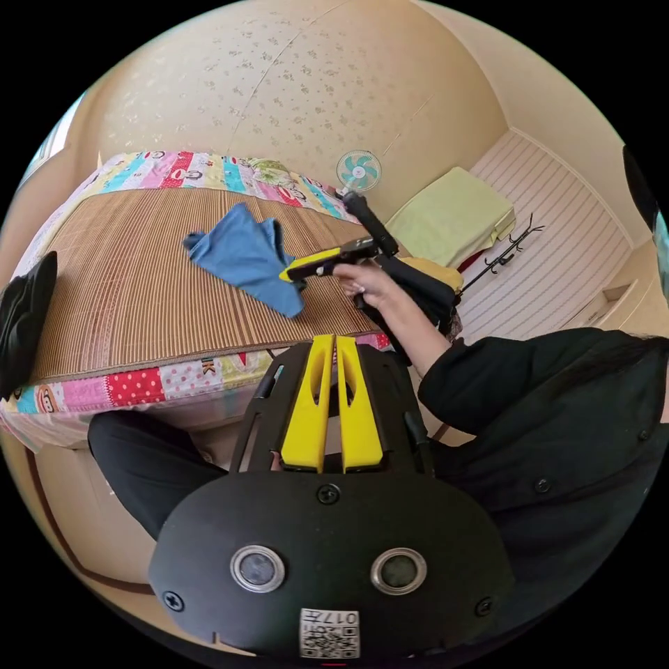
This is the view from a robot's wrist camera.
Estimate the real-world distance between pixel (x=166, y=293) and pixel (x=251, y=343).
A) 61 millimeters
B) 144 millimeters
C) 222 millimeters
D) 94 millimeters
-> C)
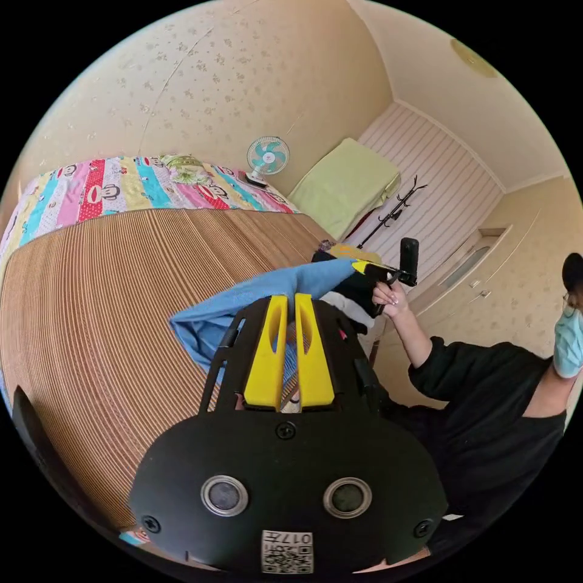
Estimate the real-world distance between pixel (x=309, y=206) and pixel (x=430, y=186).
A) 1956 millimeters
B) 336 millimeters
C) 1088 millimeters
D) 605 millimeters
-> A)
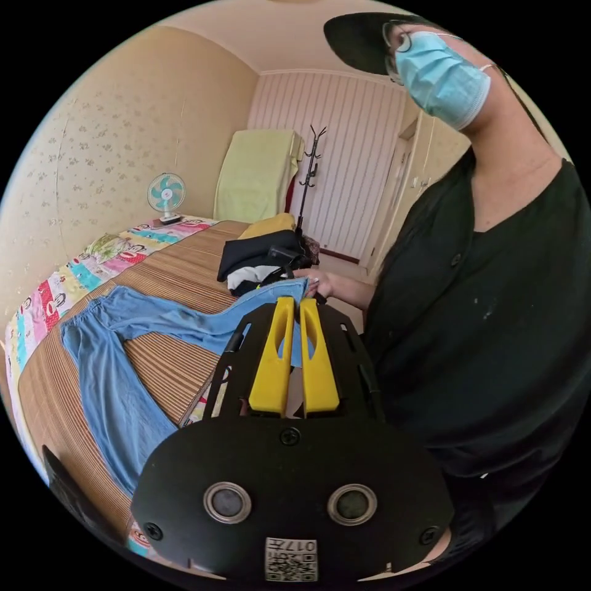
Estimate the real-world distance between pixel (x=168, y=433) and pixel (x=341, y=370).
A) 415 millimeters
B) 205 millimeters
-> A)
